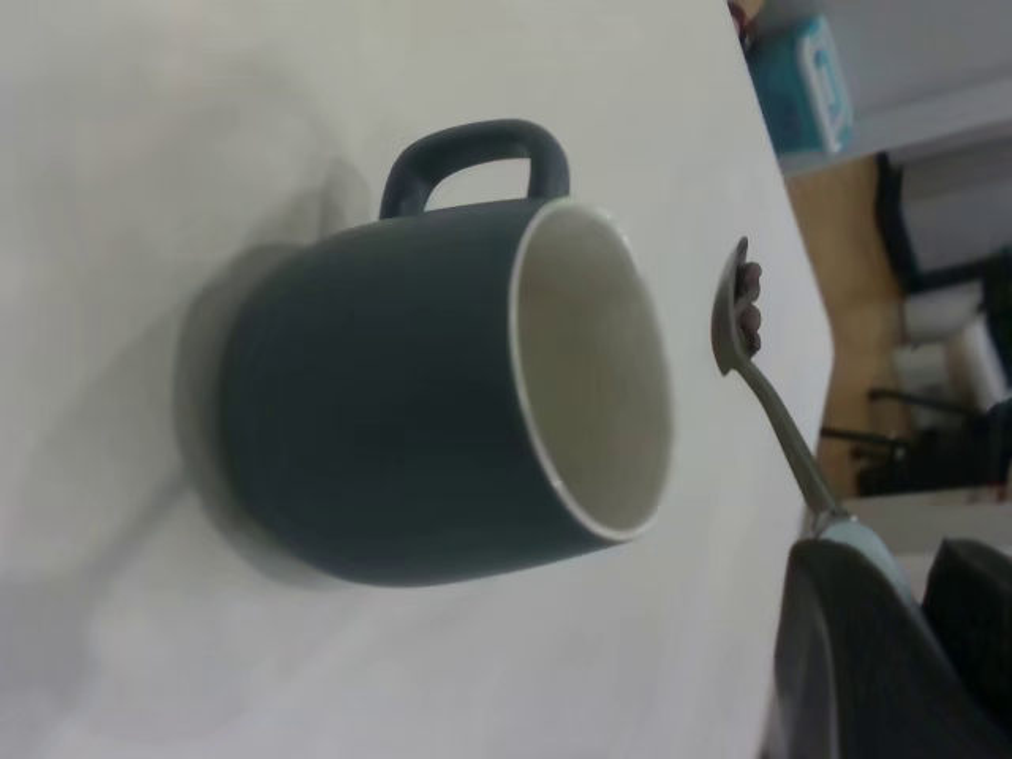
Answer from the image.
How wide does the cup measure in centimetres? No need to be exact. Don't use digits.
Eleven centimetres
What distance separates the cup from the camera in centimetres? No need to be exact. Don't use digits.
Twenty centimetres
